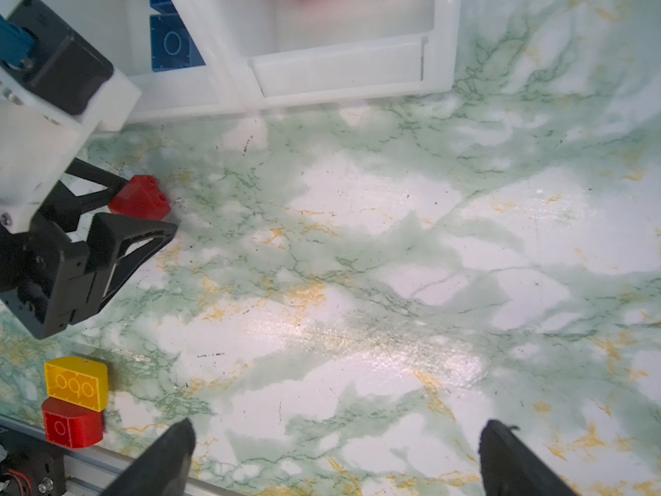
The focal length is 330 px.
<question>From the camera's view, which way, left or right, would the yellow lego at pixel (75, 377) need to slide to meet the gripper? Return JSON.</question>
<answer>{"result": "right"}</answer>
<question>If a hook dragged the red lego brick at pixel (72, 424) horizontally until it lined up with the picture's centre, would it move left or right? Return JSON.</question>
<answer>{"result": "right"}</answer>
